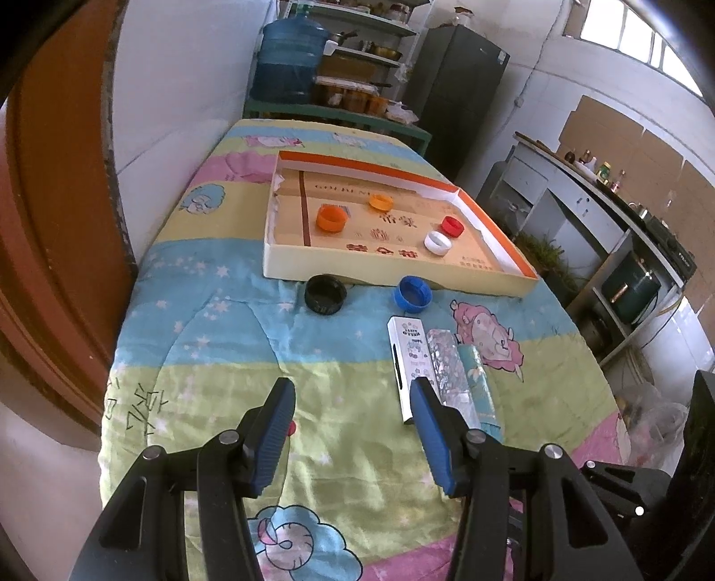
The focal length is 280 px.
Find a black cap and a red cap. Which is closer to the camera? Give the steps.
Black cap: at (326, 293), depth ~ 20.2 cm
Red cap: at (452, 226), depth ~ 32.7 cm
Depths: 20.2 < 32.7
Answer: black cap
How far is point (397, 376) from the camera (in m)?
0.177
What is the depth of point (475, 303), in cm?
25.4
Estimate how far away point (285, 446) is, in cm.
13.0
